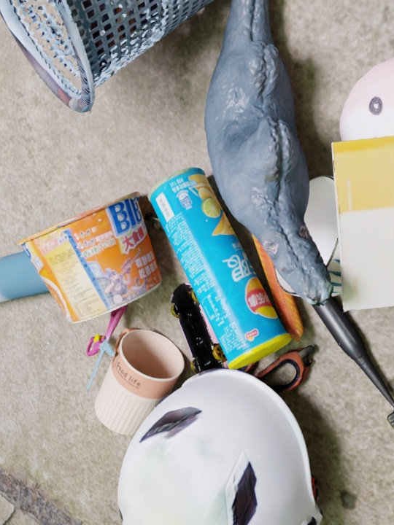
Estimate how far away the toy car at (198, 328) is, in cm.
77.9
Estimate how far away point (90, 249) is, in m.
0.73
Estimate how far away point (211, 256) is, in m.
0.68
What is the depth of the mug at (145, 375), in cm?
83.5
